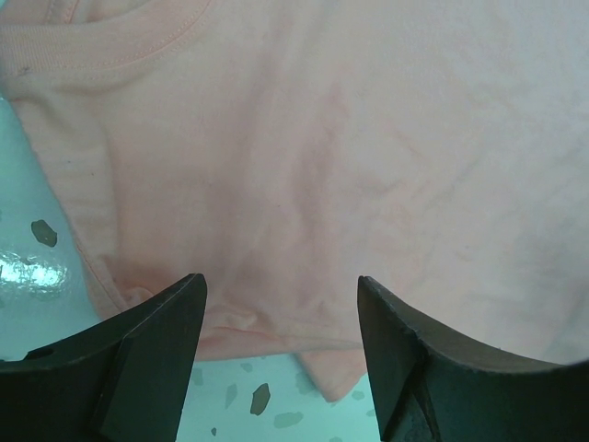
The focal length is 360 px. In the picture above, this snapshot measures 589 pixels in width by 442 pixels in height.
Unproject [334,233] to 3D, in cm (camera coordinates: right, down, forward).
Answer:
(2.2, 0.6, 23.4)

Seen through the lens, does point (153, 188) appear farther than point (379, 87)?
No

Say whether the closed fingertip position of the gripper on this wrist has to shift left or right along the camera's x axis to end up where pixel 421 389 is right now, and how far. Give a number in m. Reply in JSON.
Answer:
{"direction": "right", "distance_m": 0.034}

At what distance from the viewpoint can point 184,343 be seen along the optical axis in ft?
0.394

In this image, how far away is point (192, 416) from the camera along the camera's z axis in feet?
0.677

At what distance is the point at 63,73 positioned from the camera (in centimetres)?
16.5

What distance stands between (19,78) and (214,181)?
97 mm

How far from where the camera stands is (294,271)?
221 millimetres

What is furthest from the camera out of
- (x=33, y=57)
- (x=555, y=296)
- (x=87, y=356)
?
(x=555, y=296)

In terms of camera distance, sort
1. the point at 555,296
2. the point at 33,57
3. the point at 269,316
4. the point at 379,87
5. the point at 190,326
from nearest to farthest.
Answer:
the point at 190,326 < the point at 33,57 < the point at 269,316 < the point at 379,87 < the point at 555,296

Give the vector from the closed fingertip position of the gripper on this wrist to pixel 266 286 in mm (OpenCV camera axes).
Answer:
(-12, 13, 64)

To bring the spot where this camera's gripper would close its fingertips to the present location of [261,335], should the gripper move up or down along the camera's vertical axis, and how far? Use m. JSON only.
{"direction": "down", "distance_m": 0.040}

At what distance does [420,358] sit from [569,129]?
37.9 centimetres

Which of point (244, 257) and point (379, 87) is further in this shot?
point (379, 87)

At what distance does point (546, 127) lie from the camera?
330 millimetres

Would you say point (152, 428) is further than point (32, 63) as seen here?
No

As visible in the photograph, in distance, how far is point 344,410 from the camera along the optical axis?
0.838ft

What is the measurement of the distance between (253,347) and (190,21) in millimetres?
180

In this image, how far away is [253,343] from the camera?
0.204 metres

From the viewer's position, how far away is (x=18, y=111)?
0.522ft

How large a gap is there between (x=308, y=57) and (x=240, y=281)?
140 millimetres

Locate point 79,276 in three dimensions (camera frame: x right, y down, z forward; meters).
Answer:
(-0.109, 0.026, 0.175)

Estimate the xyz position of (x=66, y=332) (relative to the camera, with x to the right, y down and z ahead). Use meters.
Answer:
(-0.115, 0.053, 0.174)

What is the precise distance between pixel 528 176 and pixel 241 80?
273 mm

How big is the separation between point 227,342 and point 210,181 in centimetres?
8.9

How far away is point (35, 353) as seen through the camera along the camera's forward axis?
0.235 feet

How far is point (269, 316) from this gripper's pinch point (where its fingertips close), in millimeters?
70
